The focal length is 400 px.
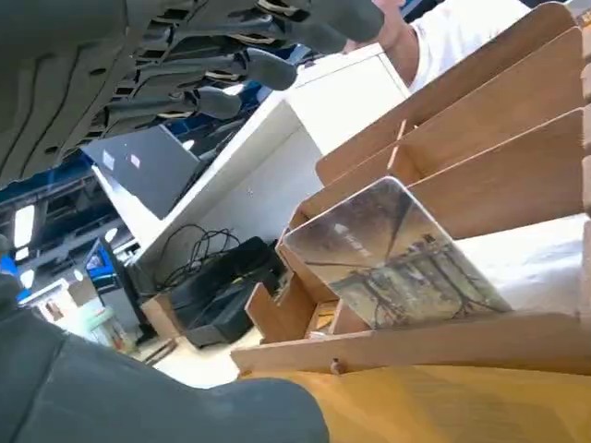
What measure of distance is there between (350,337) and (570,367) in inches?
2.92

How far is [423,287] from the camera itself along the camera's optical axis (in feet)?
0.389

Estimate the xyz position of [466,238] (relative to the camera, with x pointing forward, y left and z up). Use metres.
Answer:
(0.191, -0.082, -0.008)

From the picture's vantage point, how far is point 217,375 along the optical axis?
492mm

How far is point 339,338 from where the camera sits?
16.1cm

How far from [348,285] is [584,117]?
0.316 ft

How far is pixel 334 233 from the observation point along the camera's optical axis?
0.394ft

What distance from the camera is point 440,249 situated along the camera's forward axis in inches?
4.16

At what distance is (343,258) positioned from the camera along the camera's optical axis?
12.6 centimetres

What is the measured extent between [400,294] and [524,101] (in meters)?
0.131

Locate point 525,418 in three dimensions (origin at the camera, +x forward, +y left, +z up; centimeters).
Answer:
(11.4, -6.7, -5.7)

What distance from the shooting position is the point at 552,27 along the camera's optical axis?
189 mm

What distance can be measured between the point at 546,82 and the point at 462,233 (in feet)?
0.259

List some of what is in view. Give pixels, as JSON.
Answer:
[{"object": "box", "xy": [497, 129]}]

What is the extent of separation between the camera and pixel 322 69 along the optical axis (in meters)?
0.472
